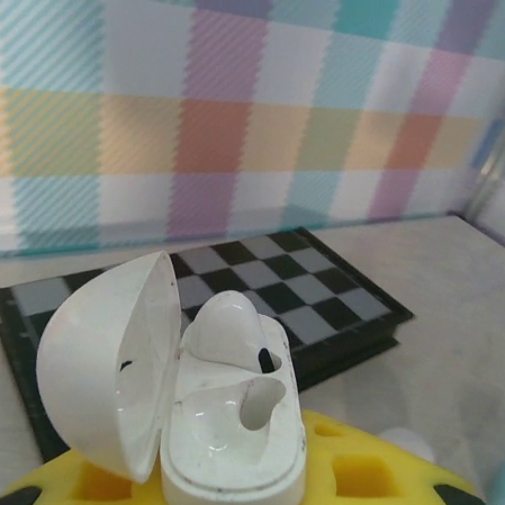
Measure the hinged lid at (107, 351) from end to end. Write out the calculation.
Physical size ≈ 3.1 cm
Edges: (94, 462), (118, 266)
Size in pixels = √((118 - 94)² + (462 - 266)²) = 197 px
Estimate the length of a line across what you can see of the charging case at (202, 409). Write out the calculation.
Physical size ≈ 4.3 cm
Edges: (73, 295), (302, 498)
Size in pixels = √((302 - 73)² + (498 - 295)²) = 306 px
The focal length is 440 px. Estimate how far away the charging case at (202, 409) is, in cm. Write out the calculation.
Distance = focal length · physical size / size in pixels = 440 · 4.3 / 306 = 6.2 cm
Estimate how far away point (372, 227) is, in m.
0.70
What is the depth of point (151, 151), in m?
0.50
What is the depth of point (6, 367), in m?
0.35
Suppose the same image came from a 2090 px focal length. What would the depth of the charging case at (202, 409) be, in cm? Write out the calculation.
Distance = focal length · physical size / size in pixels = 2090 · 4.3 / 306 = 29.4 cm
